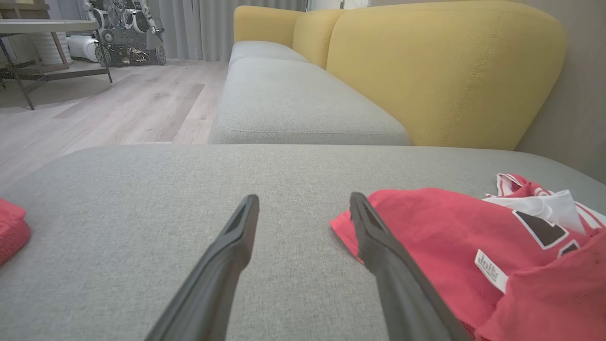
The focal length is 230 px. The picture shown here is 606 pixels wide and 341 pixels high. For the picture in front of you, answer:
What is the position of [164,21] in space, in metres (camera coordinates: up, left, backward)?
(2.057, 1.786, -2.879)

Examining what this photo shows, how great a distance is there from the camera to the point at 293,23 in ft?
7.922

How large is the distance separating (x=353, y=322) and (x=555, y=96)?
0.856 meters

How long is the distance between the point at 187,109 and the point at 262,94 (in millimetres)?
1094

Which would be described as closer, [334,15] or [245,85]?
[245,85]

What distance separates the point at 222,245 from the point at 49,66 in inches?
135.04

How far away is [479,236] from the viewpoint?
0.695 ft

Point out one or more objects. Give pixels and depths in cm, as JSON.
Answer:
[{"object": "yellow backrest", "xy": [441, 71], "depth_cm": 61.2}]

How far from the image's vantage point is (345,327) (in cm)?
16.7

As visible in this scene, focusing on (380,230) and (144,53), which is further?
(144,53)

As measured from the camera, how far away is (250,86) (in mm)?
779

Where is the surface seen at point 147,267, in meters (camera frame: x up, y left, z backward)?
(-0.072, 0.129, -0.189)

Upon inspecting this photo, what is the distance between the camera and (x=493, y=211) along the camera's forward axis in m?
0.213

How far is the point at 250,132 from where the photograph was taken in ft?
1.815

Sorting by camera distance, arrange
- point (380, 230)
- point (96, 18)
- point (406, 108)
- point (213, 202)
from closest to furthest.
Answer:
point (380, 230), point (213, 202), point (406, 108), point (96, 18)

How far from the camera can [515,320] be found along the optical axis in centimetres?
16.6

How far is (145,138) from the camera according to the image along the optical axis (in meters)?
1.146

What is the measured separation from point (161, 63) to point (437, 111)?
10.285ft
